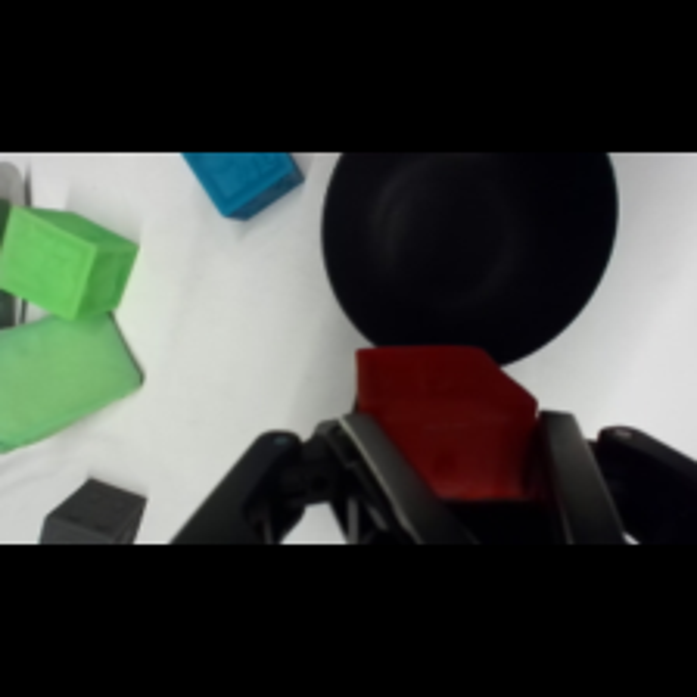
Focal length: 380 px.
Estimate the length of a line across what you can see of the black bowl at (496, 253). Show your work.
Actual span ≈ 17.3 cm
Edges: (325, 258), (608, 258)
Span in the image = 608 − 325 = 283 px
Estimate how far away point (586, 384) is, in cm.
31.6
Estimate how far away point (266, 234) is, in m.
0.29
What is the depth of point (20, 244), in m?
0.25
